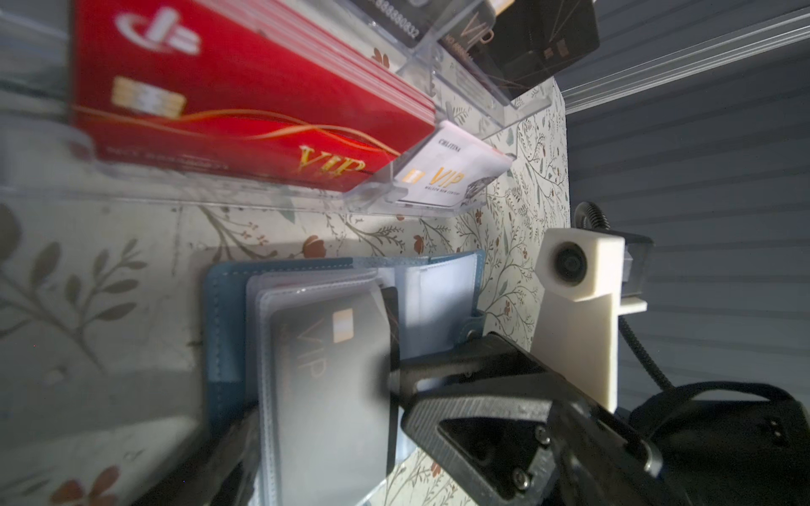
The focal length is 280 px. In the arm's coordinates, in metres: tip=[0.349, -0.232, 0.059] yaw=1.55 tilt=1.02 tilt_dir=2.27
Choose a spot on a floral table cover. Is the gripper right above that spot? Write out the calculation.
Floral table cover: pixel (102, 266)
Where the gripper would land: (345, 398)
Error right in the picture ≈ -0.069 m
Error up in the picture ≈ 0.045 m
Picture right, in the arm's axes = (cos(yaw), sin(yaw)) = (cos(1.55), sin(1.55)) = (0.021, 1.000)
Picture up, in the arm's axes = (-sin(yaw), cos(yaw)) = (-1.000, 0.021)
Move = error right * picture right + error up * picture up = -0.069 * (0.021, 1.000) + 0.045 * (-1.000, 0.021) = (-0.046, -0.068) m
Target = tip + move = (0.349, -0.232) + (-0.046, -0.068) = (0.303, -0.300) m
Distance to move = sqrt((-0.046)^2 + (-0.068)^2) = 0.082 m
Lined up (within 0.02 m)? 0.082 >= 0.02, so no
